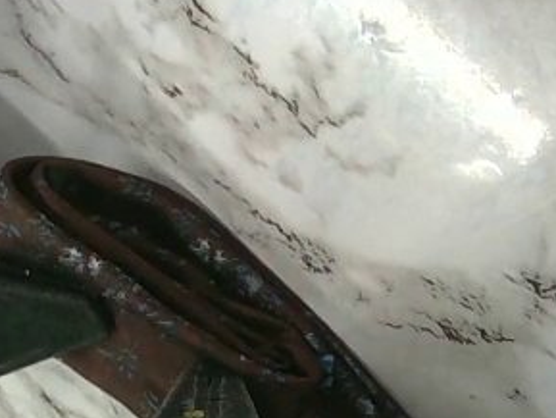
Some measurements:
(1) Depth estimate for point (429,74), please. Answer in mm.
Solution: About 127 mm
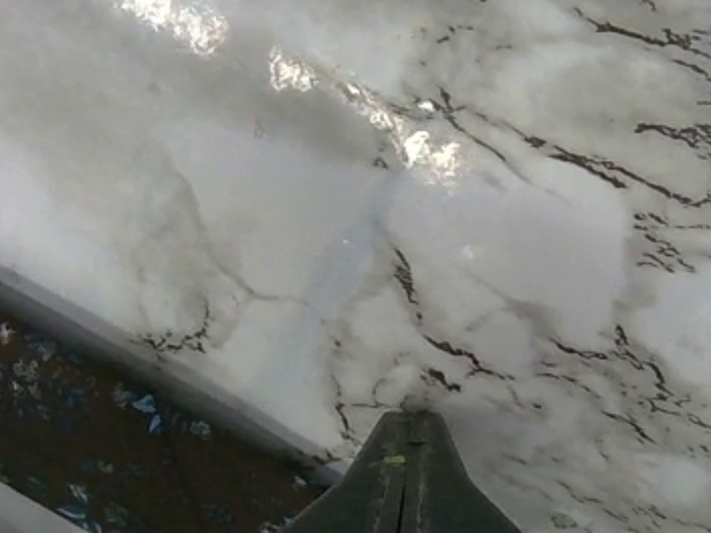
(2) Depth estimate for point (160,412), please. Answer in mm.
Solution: About 156 mm
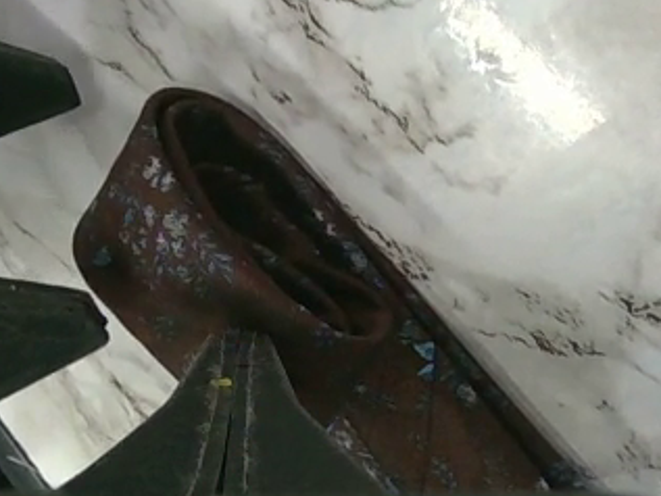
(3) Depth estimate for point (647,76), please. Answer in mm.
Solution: About 136 mm
